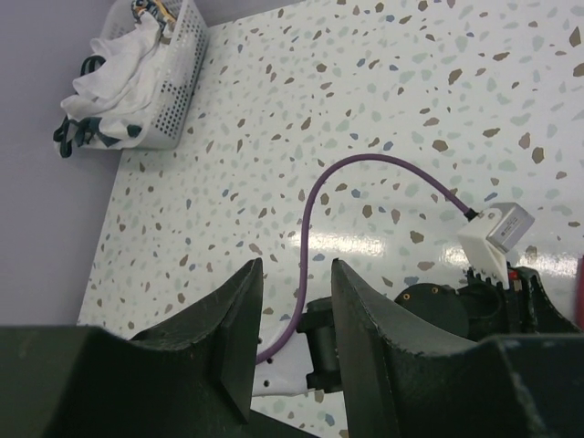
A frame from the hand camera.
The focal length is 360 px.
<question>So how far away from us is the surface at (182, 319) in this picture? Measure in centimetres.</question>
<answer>About 8.3 centimetres.</answer>
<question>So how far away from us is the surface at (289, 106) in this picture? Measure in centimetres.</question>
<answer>About 61.7 centimetres.</answer>
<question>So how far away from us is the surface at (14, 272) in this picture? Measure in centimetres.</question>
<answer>About 69.2 centimetres.</answer>
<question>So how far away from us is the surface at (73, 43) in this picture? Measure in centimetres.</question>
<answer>About 75.5 centimetres.</answer>
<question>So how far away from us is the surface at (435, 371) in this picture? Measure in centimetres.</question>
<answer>About 4.4 centimetres.</answer>
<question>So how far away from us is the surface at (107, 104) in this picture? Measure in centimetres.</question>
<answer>About 69.1 centimetres.</answer>
